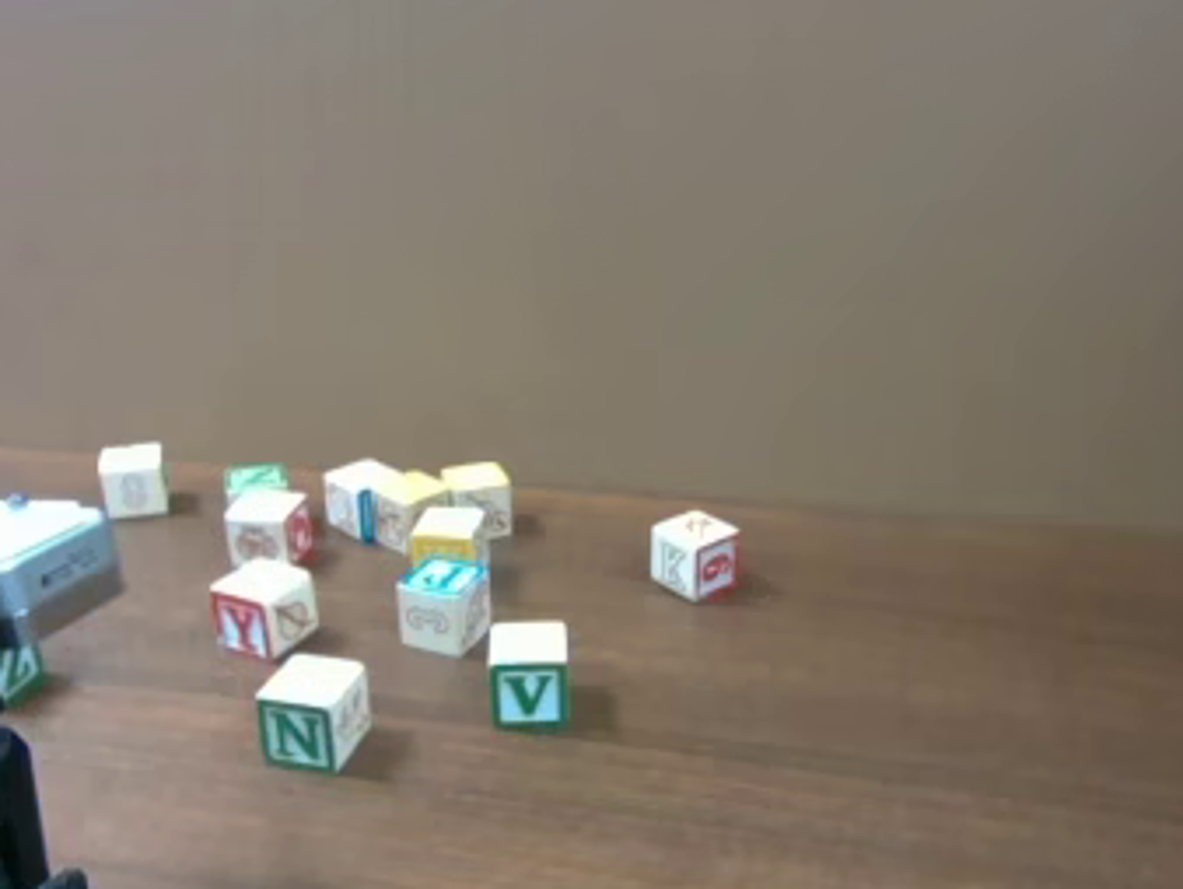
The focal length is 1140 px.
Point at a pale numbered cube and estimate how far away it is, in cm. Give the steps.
Location: (264, 596)
Opposite edges: (215, 610), (316, 610)
Size in the image = 316 − 215 = 101 px
Real size ≈ 4.1 cm
Depth = focal length × real size / size in the image = 1140 × 4.1 / 101 = 46.3 cm
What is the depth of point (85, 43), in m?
0.590
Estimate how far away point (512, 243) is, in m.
0.601
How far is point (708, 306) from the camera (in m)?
0.599
